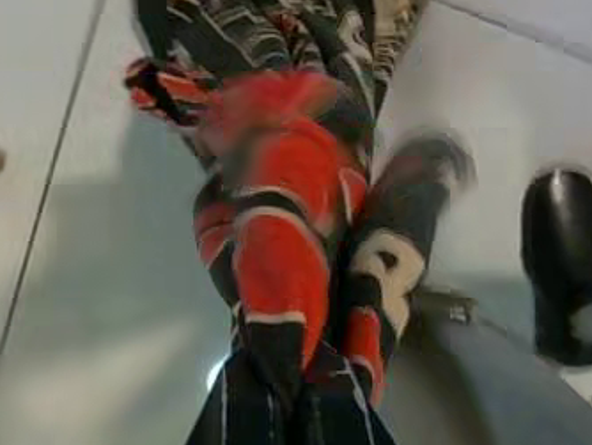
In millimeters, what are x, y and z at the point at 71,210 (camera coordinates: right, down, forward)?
(-222, -12, 705)

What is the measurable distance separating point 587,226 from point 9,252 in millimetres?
538

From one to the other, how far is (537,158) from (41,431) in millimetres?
585

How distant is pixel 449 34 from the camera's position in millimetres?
691

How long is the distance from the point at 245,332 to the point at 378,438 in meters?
0.023

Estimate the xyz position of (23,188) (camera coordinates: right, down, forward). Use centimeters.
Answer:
(-26.6, -3.3, 69.1)

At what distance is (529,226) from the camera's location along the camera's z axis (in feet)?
2.197

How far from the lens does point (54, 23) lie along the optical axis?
2.162 ft

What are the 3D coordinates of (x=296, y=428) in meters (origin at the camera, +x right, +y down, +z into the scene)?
(0.000, 0.023, 0.082)

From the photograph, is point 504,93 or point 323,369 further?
point 504,93

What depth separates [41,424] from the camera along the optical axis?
2.482 feet

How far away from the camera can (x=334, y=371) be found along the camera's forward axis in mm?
91

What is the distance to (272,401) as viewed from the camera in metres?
0.084

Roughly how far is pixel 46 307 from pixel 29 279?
0.114ft

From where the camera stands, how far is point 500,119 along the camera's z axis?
715mm

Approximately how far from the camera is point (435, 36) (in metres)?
0.689

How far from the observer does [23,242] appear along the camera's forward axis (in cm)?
70.4

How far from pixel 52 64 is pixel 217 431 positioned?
2.129 feet

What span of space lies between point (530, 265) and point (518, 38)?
0.210m
